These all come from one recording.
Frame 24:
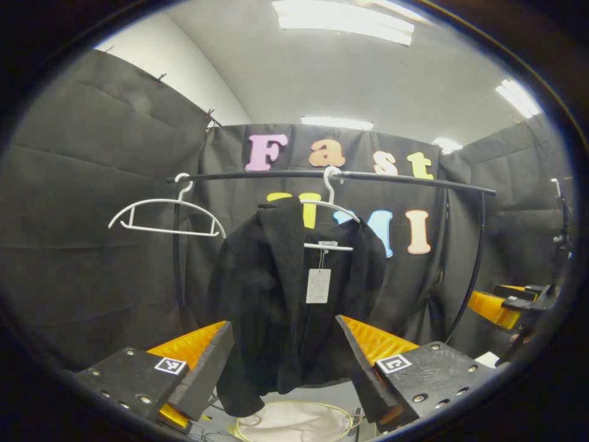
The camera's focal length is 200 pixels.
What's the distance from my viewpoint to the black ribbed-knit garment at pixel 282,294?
1.0 feet

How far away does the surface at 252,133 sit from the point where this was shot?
4.6 feet

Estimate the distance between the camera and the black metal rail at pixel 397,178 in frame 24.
1.4 feet

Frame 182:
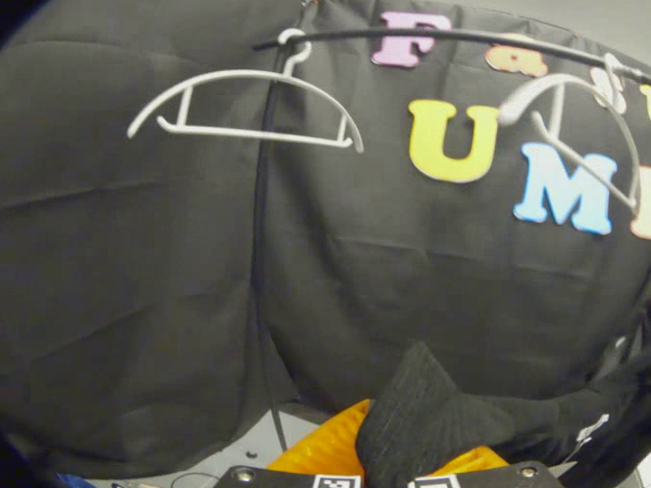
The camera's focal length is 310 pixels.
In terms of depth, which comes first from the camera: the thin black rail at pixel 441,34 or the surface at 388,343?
the thin black rail at pixel 441,34

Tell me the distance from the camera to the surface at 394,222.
3.3 feet

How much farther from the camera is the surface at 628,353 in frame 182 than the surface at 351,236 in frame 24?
0.8 feet

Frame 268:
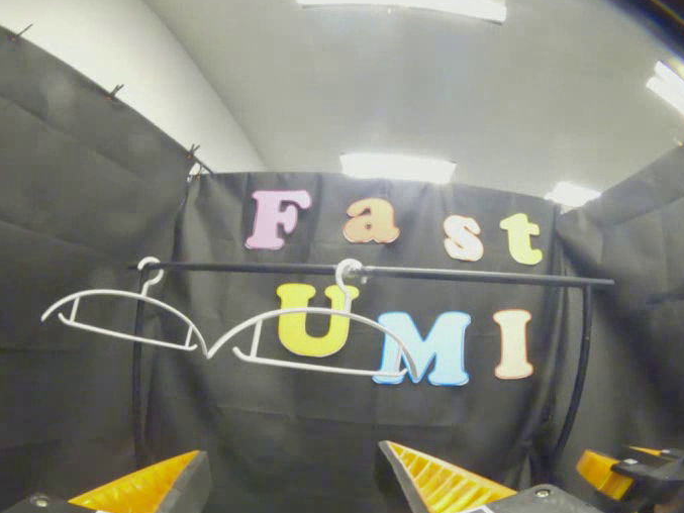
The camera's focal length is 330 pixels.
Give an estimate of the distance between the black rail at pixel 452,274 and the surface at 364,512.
3.7 feet

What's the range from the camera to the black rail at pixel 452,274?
1.7 feet

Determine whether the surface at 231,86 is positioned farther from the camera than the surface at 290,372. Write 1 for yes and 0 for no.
1

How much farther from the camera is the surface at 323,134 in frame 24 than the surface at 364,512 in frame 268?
1.6 feet

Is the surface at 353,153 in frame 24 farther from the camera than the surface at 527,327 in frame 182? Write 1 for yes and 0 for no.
1

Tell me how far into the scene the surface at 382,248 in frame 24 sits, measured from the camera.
1.6 feet

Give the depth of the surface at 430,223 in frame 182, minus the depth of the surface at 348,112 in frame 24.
-5.3 feet

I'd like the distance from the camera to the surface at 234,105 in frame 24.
7.2 feet

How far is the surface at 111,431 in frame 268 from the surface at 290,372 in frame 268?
2.6 feet

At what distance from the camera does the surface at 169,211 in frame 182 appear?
2.7 feet

